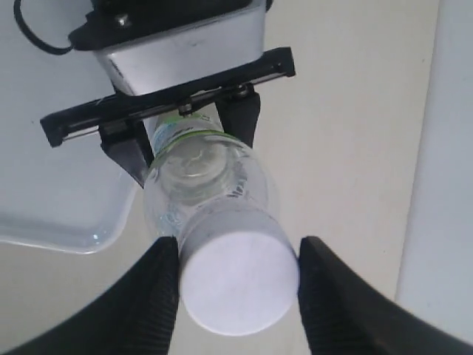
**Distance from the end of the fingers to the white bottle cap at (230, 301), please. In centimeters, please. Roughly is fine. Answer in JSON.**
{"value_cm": 4}

